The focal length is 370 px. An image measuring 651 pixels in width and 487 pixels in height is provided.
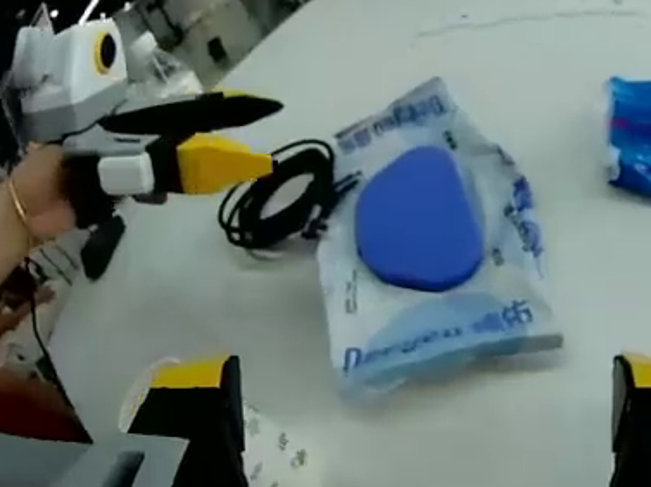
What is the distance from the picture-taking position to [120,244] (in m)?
0.453

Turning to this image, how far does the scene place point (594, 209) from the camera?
156 millimetres

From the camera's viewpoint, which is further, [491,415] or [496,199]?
[496,199]

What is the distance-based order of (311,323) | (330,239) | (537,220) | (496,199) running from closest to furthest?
(537,220)
(496,199)
(311,323)
(330,239)

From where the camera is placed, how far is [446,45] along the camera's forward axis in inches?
13.34

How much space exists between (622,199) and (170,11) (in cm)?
526.0

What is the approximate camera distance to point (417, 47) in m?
0.367

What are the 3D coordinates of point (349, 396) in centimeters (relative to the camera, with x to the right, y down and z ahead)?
(0.8, 7.7, 17.4)

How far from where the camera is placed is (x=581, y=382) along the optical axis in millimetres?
119

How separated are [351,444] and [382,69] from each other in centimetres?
35.8

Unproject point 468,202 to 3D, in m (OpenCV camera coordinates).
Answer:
(0.080, -0.022, 0.194)

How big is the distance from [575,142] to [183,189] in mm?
228

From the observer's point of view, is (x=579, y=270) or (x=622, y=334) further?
(x=579, y=270)

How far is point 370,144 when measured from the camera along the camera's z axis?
0.272 metres

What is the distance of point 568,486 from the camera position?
9.8 cm

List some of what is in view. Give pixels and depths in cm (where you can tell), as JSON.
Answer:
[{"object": "cable", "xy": [275, 196]}, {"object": "paper cup", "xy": [270, 460], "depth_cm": 12.9}]

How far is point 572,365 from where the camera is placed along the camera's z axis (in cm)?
12.5

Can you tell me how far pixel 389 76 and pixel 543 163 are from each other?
21.4cm
